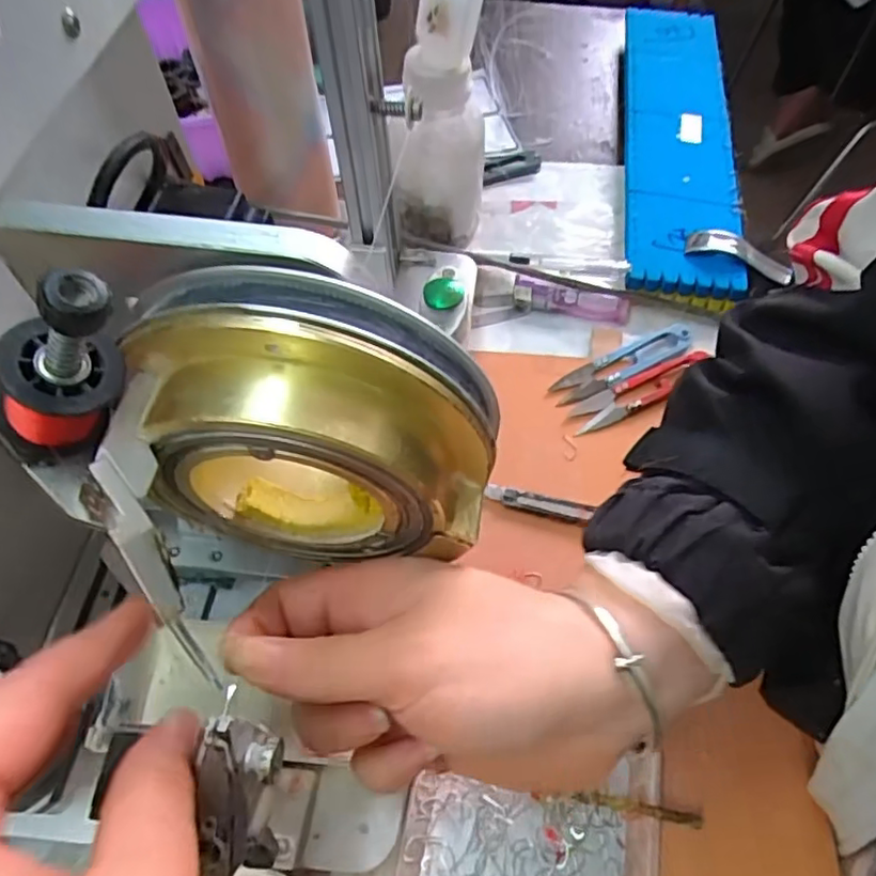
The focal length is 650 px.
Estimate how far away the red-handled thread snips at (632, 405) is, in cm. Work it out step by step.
Edge pixels: (569, 417), (707, 353)
True span ≈ 9.4 cm
Span in the image = √((707 − 569)² + (417 − 353)²) = 152 px
Depth = focal length × true span ÷ span in the image = 650 × 9.4 ÷ 152 = 40.2 cm
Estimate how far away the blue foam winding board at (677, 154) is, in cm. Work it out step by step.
Edge pixels: (680, 12), (686, 295)
True span ≈ 22.2 cm
Span in the image = √((686 − 680)² + (295 − 12)²) = 283 px
Depth = focal length × true span ÷ span in the image = 650 × 22.2 ÷ 283 = 51.0 cm
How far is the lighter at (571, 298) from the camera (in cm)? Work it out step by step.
Edge pixels: (512, 289), (629, 315)
True span ≈ 8.0 cm
Span in the image = √((629 − 512)² + (315 − 289)²) = 120 px
Depth = focal length × true span ÷ span in the image = 650 × 8.0 ÷ 120 = 43.3 cm
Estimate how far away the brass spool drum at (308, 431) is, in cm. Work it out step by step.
Edge pixels: (143, 421), (499, 421)
True span ≈ 10.9 cm
Span in the image = 499 − 143 = 356 px
Depth = focal length × true span ÷ span in the image = 650 × 10.9 ÷ 356 = 19.9 cm
